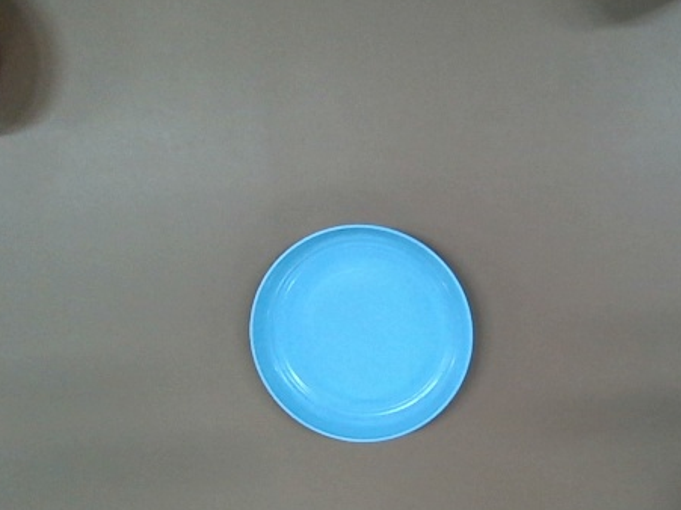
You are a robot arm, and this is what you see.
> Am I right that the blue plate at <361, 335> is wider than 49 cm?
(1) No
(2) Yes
(1) No
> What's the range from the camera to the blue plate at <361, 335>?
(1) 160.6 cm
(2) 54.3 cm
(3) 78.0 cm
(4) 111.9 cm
(2) 54.3 cm
